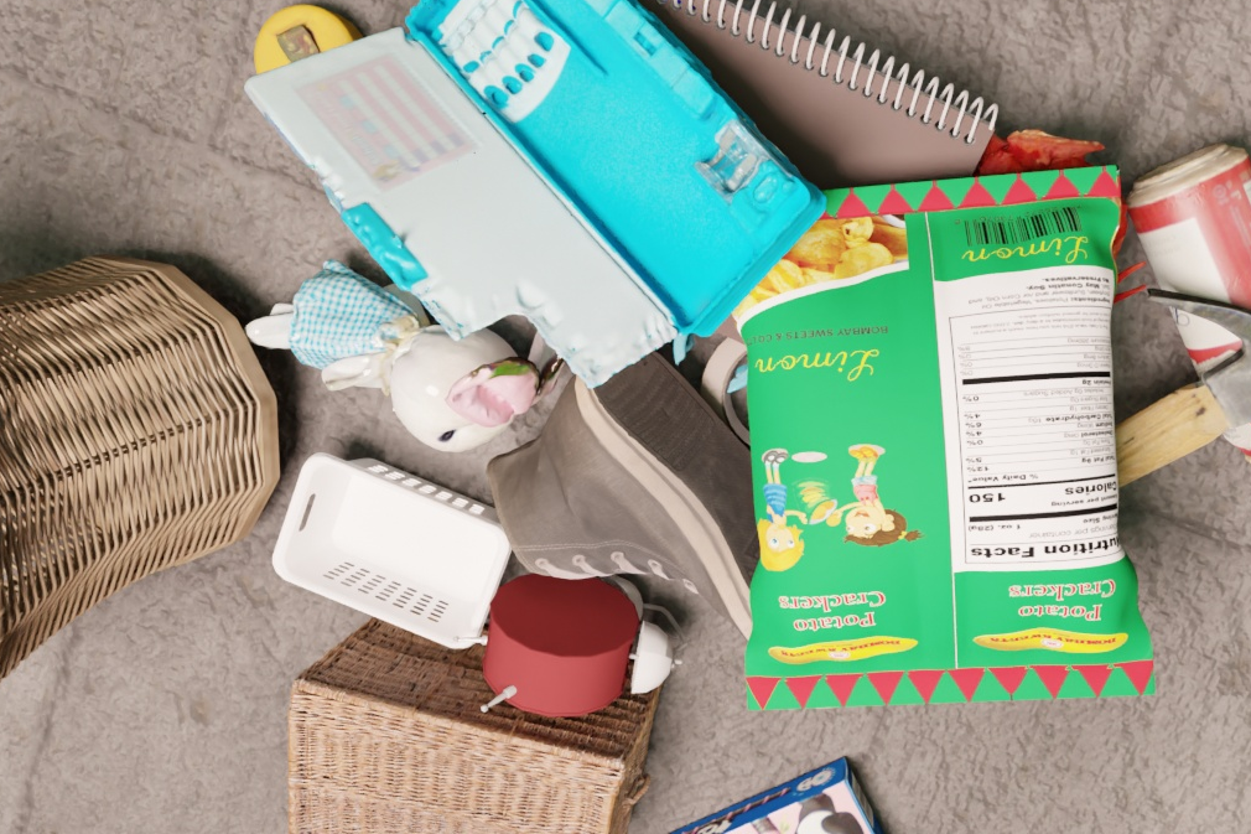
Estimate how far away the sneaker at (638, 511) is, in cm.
63.7
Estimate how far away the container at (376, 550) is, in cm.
68.0
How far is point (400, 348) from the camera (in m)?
0.593
